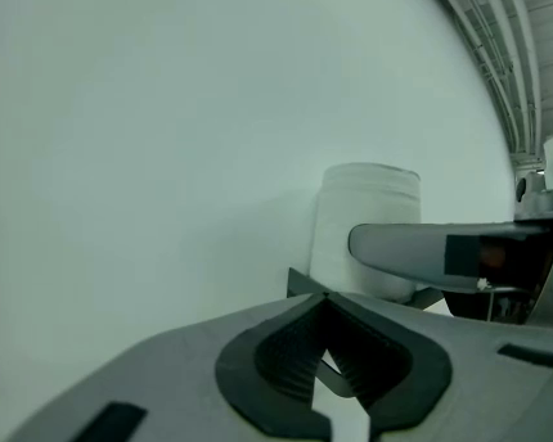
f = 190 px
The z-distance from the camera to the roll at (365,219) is 4.7in.
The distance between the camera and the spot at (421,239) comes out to 3.1in.
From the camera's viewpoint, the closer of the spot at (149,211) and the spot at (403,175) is the spot at (403,175).
